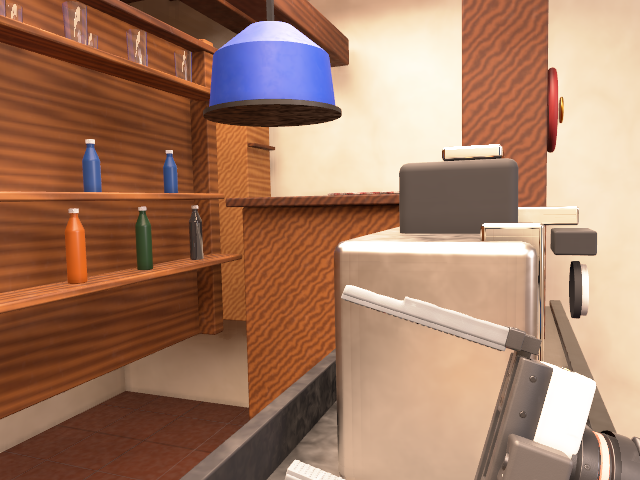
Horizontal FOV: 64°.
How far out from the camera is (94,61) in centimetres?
208.0

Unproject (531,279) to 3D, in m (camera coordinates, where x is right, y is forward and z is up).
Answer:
(0.338, 0.823, -0.063)

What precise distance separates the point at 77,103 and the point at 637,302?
3.204 metres

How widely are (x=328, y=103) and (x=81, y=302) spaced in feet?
4.556

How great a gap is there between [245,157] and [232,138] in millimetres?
163

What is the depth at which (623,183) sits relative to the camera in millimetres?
3051

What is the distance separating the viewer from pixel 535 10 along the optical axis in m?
1.844

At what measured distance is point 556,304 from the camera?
239.1 cm

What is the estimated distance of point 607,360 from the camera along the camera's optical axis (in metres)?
3.155

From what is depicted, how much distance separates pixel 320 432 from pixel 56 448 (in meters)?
3.048

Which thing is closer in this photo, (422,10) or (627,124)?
(627,124)

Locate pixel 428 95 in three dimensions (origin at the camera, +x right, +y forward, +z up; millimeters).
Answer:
(718, 3409, 956)

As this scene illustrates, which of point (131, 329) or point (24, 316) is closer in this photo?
point (24, 316)

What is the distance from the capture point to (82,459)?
331.4 centimetres

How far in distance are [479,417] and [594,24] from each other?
3.004 metres

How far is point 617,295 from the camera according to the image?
122.37 inches

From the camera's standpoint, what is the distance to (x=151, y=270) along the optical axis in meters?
2.267

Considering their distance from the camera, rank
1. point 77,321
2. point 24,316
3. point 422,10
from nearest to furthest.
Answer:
point 24,316, point 77,321, point 422,10

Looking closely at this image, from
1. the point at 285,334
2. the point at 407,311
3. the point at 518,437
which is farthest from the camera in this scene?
the point at 285,334

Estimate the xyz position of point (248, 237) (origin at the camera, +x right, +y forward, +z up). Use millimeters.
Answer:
(-394, 2839, 14)

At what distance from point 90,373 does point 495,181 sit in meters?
1.985

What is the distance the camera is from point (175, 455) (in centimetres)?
333.9
